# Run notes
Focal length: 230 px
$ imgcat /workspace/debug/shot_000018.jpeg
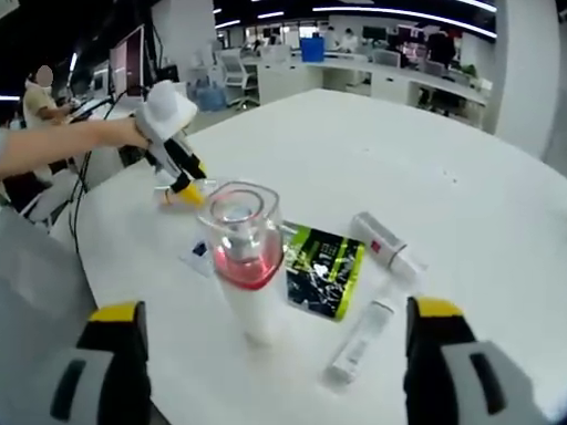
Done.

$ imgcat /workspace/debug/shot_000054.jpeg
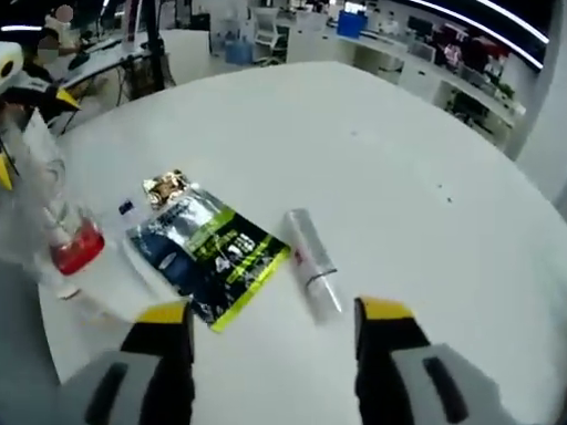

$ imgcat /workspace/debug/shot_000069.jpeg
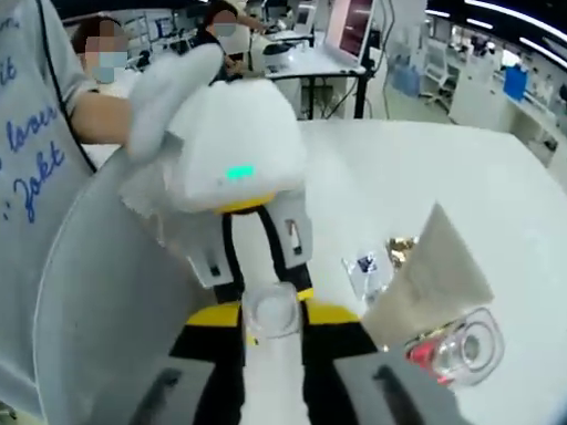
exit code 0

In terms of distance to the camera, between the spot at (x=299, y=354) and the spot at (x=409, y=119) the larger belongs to the spot at (x=409, y=119).
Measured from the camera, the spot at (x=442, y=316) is 96mm away.
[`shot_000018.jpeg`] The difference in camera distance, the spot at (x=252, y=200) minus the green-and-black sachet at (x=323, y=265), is -157mm.
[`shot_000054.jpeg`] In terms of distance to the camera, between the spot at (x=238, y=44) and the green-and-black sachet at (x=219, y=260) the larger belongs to the spot at (x=238, y=44).
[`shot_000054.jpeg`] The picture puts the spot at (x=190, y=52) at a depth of 1531mm.
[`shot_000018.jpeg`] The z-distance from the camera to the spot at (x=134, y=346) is 64mm.
